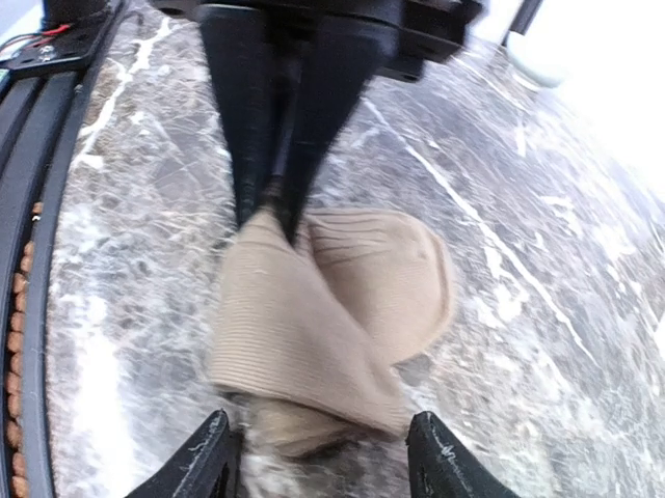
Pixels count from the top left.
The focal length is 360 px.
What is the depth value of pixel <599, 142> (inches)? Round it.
About 16in.
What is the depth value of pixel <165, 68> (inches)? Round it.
About 8in.
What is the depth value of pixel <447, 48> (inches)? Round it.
About 4in.
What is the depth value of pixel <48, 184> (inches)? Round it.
About 5in.
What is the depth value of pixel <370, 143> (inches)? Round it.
About 8in.
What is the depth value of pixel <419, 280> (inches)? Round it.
About 6in.
